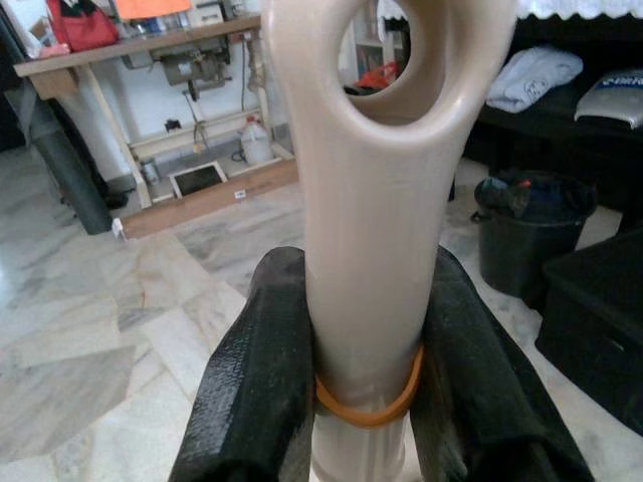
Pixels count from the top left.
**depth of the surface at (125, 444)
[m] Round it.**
0.93 m

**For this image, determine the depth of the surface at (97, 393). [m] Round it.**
1.05 m

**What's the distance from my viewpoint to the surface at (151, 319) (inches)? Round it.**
49 in

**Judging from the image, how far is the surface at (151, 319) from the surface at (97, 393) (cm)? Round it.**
26 cm

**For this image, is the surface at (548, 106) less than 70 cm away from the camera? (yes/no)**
no

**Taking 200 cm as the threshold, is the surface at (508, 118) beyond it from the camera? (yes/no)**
no

